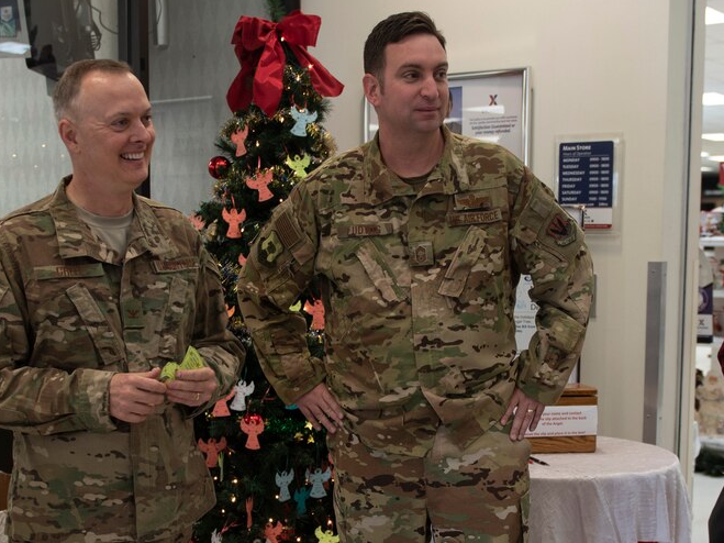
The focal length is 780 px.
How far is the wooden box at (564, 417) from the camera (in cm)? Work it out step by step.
Endpoints: (569, 384), (569, 453)
True size ≈ 22.8 cm
Size in the image = 453 - 384 = 69 px
Depth = focal length * true size / size in the image = 780 * 22.8 / 69 = 257.7 cm
